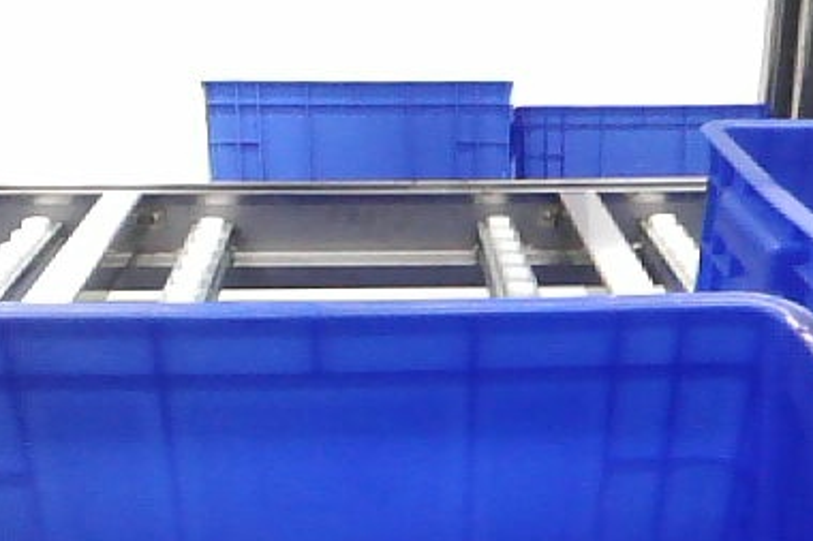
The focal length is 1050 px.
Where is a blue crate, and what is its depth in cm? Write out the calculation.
Position in the image: (272, 131)
Opposite edges: (208, 131), (508, 131)
Span in pixels = 508 - 208 = 300 px
Physical span: about 33.8 cm
Distance from the camera = focal length * physical span / span in pixels = 1050 * 33.8 / 300 = 118.3 cm
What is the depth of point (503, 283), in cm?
91.0
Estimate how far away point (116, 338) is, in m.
0.438
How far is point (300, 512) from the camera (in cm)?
48.2
